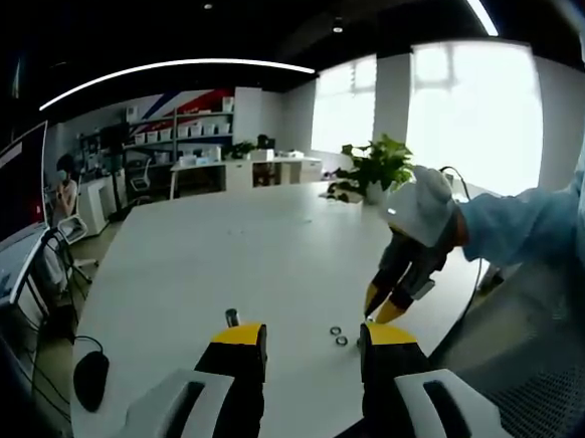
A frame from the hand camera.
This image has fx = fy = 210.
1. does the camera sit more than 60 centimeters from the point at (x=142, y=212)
yes
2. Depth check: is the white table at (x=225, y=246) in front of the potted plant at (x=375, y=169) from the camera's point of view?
yes
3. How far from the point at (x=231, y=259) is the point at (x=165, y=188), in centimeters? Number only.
446.4
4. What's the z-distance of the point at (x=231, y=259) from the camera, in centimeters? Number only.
51.0
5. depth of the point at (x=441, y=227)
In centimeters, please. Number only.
17.4
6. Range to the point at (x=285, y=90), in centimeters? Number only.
525.8
